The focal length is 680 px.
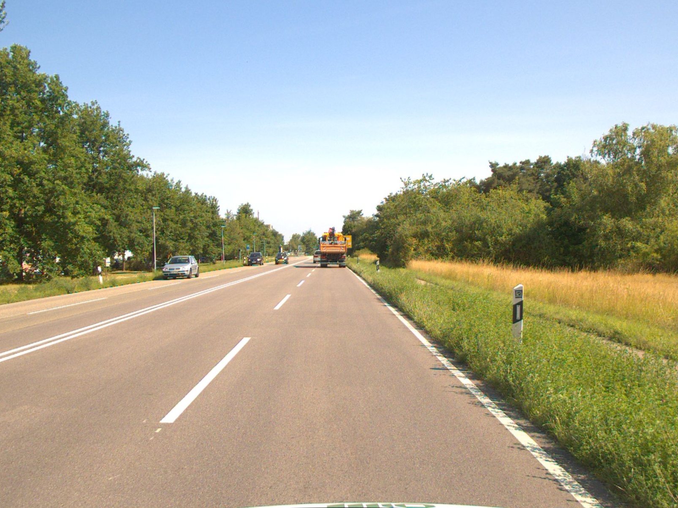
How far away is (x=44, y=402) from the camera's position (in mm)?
7064

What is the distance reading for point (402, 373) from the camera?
871 cm

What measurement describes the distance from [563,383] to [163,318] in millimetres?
11036

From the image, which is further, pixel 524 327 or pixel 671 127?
pixel 671 127

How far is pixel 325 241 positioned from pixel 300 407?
205 ft

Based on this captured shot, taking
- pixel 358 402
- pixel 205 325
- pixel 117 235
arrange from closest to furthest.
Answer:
1. pixel 358 402
2. pixel 205 325
3. pixel 117 235

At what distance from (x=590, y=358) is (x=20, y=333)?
1059 cm

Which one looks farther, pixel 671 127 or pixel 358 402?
pixel 671 127

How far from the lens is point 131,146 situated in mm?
59675

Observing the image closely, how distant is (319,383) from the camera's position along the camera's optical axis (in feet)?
26.4

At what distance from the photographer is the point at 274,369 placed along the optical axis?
892 centimetres

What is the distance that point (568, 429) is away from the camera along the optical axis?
221 inches

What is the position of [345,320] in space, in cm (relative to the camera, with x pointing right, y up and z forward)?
(15, -142, 1527)

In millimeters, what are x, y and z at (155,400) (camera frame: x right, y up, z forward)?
(-1912, -1455, 7143)

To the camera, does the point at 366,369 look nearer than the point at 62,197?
Yes

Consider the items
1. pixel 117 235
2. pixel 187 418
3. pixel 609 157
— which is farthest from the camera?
pixel 117 235

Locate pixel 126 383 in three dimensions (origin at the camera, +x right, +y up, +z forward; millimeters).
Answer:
(-2456, -1430, 7943)

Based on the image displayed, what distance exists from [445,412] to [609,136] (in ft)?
167

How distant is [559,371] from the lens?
710 cm

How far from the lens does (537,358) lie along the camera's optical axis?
7.08 m

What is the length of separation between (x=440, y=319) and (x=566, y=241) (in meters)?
39.1

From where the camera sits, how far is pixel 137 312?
16875 mm

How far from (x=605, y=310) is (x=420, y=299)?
14.4 feet
